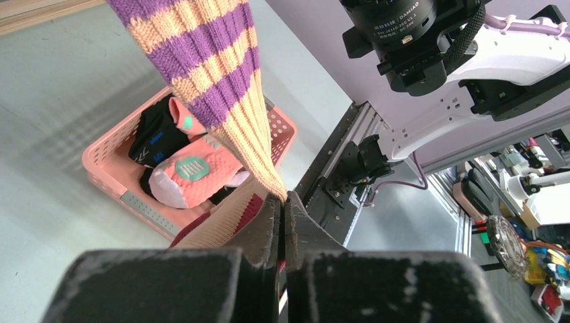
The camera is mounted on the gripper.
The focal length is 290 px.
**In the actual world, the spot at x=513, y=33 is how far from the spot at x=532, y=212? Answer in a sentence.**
The direct distance between the spot at x=513, y=33 and the spot at x=532, y=212 works out to 3477 mm.

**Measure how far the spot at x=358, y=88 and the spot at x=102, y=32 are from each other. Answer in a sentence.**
Going straight from the spot at x=358, y=88 to the spot at x=102, y=32 covers 680 mm.

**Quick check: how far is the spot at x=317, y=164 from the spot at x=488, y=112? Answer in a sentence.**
The segment joining the spot at x=317, y=164 and the spot at x=488, y=112 has a length of 356 mm.

